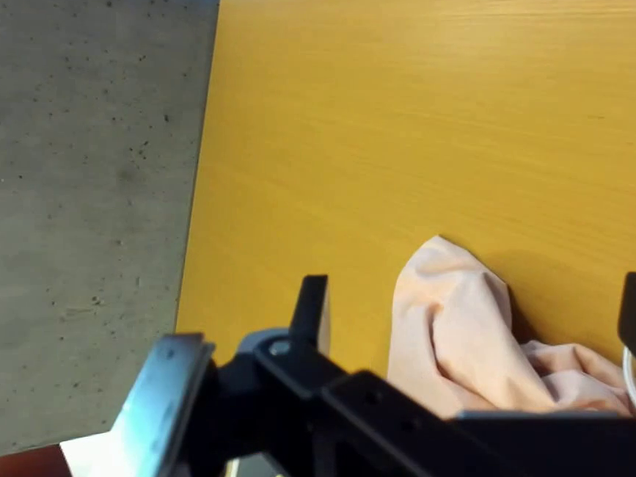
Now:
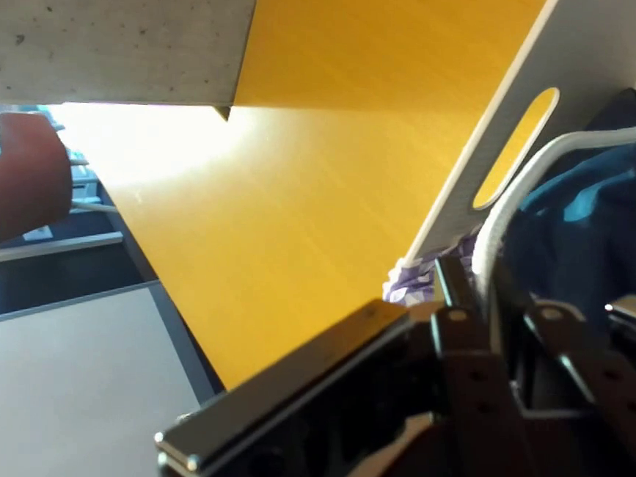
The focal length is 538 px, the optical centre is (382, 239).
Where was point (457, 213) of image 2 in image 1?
out of view
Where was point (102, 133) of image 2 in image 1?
hidden
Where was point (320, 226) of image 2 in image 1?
out of view
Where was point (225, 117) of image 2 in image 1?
hidden
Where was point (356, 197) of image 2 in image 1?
out of view
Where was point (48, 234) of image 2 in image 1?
out of view
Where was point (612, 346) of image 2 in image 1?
on the gripper
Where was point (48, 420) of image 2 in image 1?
out of view
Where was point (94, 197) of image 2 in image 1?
hidden
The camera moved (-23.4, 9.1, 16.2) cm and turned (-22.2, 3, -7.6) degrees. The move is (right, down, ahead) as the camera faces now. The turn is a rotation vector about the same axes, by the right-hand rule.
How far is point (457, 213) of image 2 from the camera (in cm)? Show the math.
In image 1: out of view, so can't triangulate
Depth by eye ≈ 38.4 cm
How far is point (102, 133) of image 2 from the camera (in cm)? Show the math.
In image 1: hidden, so can't triangulate
Depth by eye ≈ 130.6 cm
